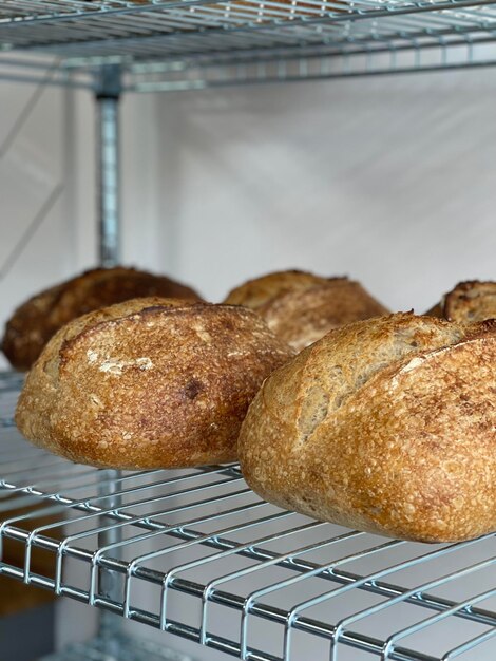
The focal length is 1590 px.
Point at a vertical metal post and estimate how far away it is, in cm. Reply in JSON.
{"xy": [108, 260], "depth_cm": 182.5}
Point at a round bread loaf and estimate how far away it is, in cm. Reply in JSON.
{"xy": [149, 383], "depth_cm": 124.2}
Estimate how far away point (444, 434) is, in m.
1.104
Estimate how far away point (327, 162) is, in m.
1.735
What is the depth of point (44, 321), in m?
1.614
